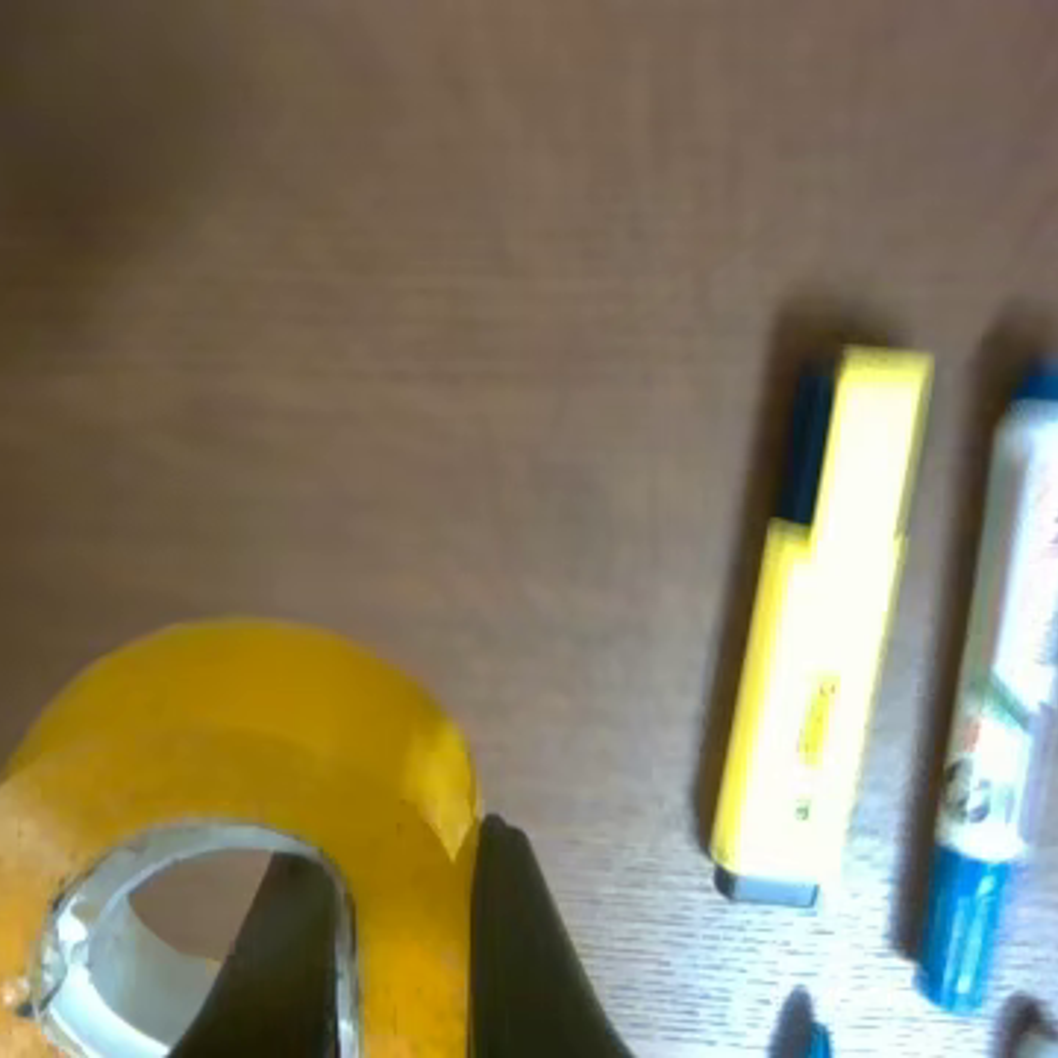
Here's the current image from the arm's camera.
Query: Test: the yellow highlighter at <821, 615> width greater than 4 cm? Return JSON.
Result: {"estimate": false}
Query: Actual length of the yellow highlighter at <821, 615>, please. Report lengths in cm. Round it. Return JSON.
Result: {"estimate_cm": 12}
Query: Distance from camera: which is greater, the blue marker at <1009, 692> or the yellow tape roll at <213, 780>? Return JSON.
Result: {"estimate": "blue marker"}
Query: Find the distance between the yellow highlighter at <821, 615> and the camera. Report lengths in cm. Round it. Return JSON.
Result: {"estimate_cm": 19}
